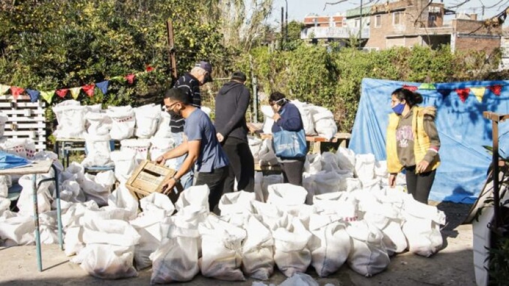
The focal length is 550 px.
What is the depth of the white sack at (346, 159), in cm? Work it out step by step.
Edges: (345, 147), (345, 170)
Actual size ≈ 29.5 cm
Size in the image = 170 - 147 = 23 px
Depth = focal length · actual size / size in the image = 550 · 29.5 / 23 = 705.4 cm
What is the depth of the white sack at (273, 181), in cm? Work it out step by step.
Edges: (265, 175), (265, 201)
Actual size ≈ 30.0 cm
Size in the image = 201 - 175 = 26 px
Depth = focal length · actual size / size in the image = 550 · 30.0 / 26 = 634.6 cm
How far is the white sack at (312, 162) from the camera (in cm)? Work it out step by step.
Edges: (313, 153), (313, 173)
Actual size ≈ 24.9 cm
Size in the image = 173 - 153 = 20 px
Depth = focal length · actual size / size in the image = 550 · 24.9 / 20 = 684.8 cm
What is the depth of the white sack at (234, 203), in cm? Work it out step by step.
Edges: (219, 203), (254, 200)
Actual size ≈ 32.3 cm
Size in the image = √((254 - 219)² + (203 - 200)²) = 35 px
Depth = focal length · actual size / size in the image = 550 · 32.3 / 35 = 507.6 cm
